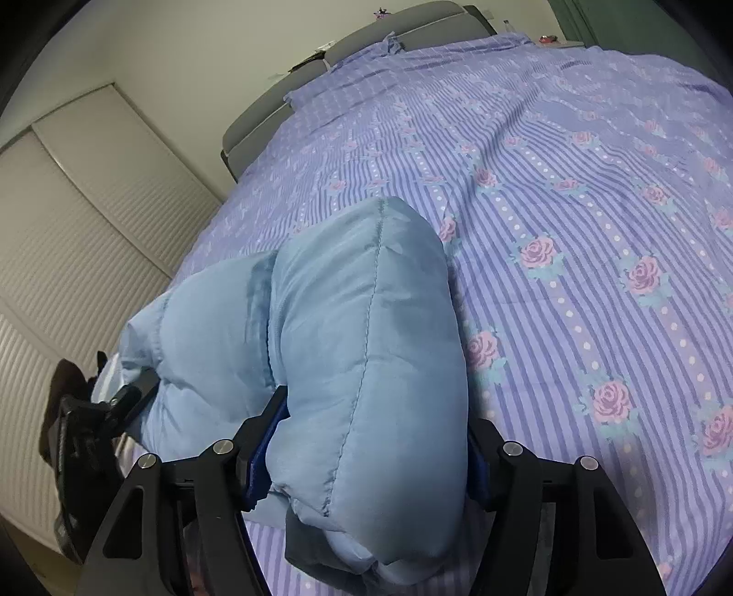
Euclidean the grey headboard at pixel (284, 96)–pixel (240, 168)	0.548 meters
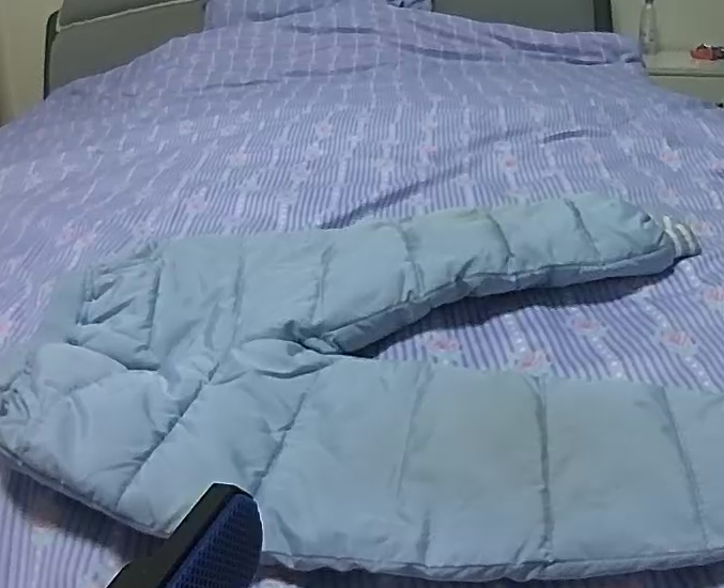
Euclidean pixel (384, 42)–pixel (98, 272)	1.203 meters
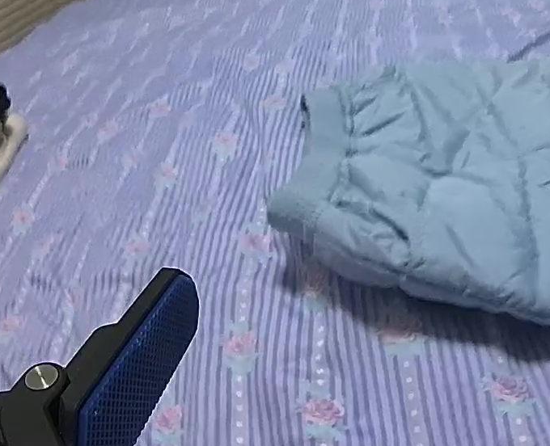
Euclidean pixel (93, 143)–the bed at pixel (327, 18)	0.394 meters
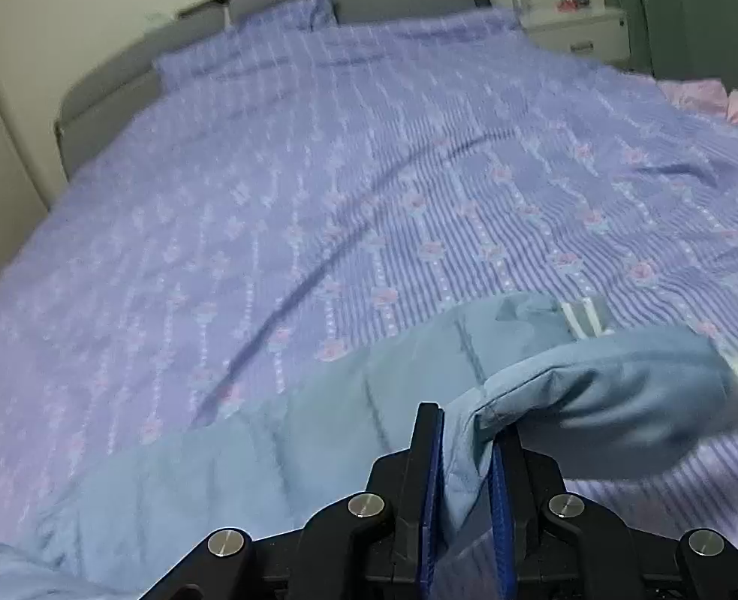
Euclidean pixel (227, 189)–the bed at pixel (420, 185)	0.351 meters
